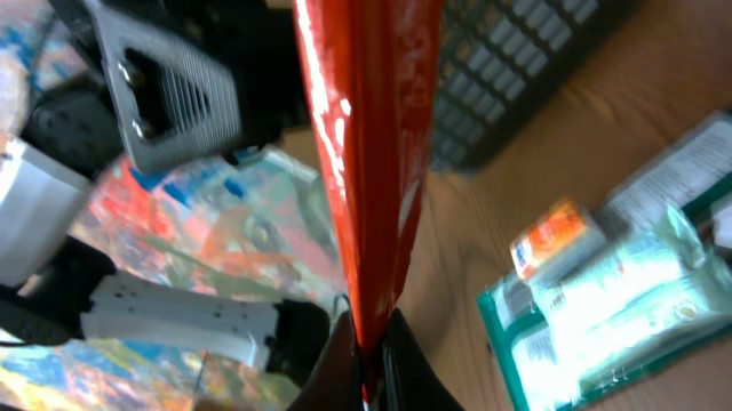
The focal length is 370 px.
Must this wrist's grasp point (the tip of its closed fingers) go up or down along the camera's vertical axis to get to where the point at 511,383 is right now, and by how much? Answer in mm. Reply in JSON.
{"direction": "down", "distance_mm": 123}

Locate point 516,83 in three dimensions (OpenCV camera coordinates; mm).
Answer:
(189, -148, 454)

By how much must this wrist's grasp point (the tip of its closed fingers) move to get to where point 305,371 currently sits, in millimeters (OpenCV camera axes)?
(-65, 160, 334)

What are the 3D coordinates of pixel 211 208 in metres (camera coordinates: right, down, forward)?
(-0.411, 0.012, 1.006)

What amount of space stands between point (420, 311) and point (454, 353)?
0.096 m

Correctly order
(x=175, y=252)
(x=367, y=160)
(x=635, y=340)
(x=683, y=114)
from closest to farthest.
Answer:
1. (x=367, y=160)
2. (x=635, y=340)
3. (x=683, y=114)
4. (x=175, y=252)

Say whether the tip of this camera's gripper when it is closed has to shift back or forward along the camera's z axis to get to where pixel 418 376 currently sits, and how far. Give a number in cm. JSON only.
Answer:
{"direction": "back", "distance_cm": 3.3}

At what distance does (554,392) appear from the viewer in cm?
28.9

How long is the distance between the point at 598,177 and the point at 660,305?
0.162m

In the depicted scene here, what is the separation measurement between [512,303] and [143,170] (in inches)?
13.22

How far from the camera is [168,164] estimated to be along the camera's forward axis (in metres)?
0.139

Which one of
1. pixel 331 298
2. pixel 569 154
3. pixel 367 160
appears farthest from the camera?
pixel 331 298

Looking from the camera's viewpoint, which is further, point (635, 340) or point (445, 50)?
point (445, 50)

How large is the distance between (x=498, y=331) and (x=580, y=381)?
0.303ft

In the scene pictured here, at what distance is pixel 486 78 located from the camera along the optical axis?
44.4 centimetres

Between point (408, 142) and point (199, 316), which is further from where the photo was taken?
point (199, 316)

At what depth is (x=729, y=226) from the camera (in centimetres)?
24.0

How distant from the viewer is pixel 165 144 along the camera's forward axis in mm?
136

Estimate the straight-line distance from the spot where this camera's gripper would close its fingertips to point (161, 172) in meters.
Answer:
0.103

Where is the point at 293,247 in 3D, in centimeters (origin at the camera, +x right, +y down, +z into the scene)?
(-20.2, 12.7, 108.6)

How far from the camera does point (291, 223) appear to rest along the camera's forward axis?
1.049 meters

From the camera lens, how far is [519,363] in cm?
32.4

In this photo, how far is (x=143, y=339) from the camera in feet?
1.290

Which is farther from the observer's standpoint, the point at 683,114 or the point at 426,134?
the point at 683,114

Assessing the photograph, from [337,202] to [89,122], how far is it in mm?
234

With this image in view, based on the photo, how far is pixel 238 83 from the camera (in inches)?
4.06

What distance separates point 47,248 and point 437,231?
45.5 centimetres
